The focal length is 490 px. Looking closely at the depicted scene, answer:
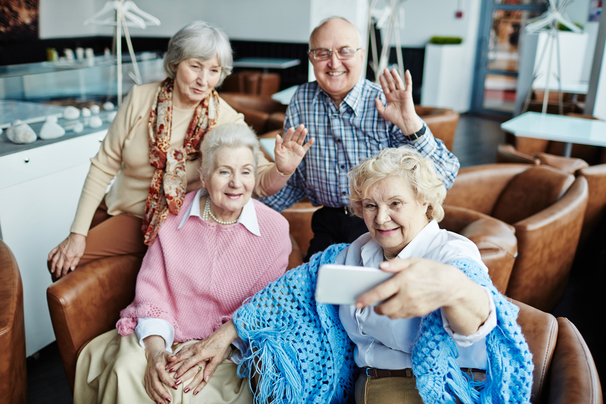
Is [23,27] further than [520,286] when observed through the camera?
Yes

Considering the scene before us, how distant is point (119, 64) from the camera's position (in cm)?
331

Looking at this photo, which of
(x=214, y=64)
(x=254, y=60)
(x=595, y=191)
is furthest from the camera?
(x=254, y=60)

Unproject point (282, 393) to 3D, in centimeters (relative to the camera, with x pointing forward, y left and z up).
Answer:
(144, 6, -56)

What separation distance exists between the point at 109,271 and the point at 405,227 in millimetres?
1149

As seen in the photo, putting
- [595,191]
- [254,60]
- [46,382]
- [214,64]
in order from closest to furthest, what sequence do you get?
[214,64] → [46,382] → [595,191] → [254,60]

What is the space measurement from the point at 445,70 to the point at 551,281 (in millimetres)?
7232

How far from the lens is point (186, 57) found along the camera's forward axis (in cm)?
188

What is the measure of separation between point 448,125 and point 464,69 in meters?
5.53

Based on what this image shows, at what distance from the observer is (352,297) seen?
0.93 metres

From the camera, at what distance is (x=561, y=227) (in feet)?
7.46

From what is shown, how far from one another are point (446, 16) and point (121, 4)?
724 cm

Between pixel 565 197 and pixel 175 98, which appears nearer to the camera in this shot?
pixel 175 98

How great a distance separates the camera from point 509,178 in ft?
9.37

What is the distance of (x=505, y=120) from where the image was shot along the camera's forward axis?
8820mm

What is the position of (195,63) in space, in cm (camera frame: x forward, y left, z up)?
(190, 42, 54)

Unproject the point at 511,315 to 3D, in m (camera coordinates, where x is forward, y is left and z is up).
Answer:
(1.14, -0.49, -0.27)

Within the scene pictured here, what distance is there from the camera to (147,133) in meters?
2.02

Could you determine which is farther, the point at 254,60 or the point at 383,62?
the point at 254,60

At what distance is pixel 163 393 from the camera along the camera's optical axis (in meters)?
1.46

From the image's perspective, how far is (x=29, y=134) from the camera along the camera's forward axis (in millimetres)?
2570

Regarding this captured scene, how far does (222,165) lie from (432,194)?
0.74 metres

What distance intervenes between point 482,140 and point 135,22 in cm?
528
